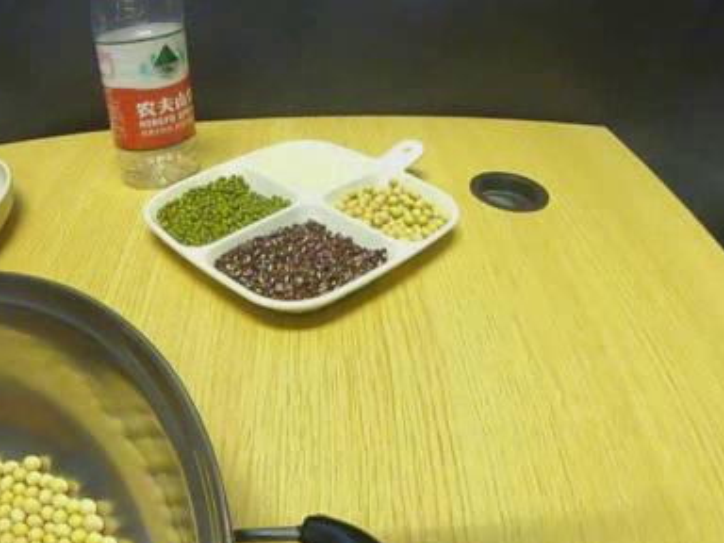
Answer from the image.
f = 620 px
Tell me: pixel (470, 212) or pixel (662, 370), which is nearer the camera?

Pixel (662, 370)

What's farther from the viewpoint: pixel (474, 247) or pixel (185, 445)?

Pixel (474, 247)

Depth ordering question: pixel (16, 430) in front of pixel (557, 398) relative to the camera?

Yes

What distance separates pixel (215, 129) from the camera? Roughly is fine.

50 cm

